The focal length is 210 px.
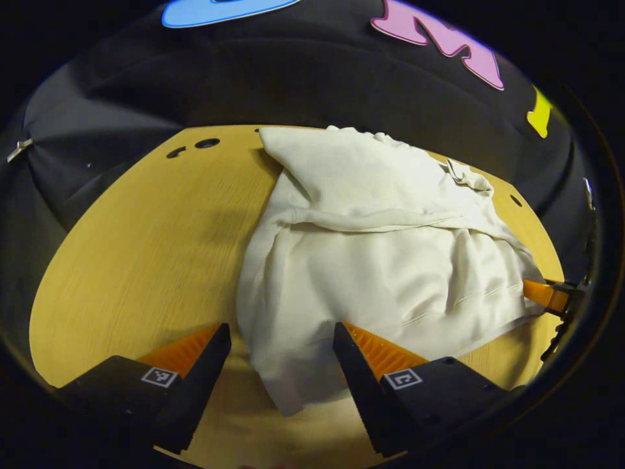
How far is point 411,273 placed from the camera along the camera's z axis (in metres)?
0.17

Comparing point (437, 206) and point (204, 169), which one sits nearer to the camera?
point (437, 206)

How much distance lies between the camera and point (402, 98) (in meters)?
0.31

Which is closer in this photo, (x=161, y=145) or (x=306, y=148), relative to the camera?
(x=306, y=148)

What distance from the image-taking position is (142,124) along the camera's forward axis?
33.2 cm

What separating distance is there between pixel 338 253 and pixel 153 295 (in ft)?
0.58

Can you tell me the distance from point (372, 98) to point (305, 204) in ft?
1.07

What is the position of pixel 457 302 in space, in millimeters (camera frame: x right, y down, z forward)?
(137, 69, 149)

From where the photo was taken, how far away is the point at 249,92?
1.072 ft

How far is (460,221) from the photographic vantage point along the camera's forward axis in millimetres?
228

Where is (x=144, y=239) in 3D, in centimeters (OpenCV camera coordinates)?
(-19.1, 0.5, 18.2)

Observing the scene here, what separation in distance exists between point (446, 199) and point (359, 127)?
27.9 centimetres

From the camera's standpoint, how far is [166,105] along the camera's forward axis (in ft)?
1.03

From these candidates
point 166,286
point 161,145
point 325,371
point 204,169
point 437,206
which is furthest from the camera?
point 161,145

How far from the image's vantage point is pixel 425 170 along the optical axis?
0.956 ft

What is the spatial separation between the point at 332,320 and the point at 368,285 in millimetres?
43

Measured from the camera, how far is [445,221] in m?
0.23
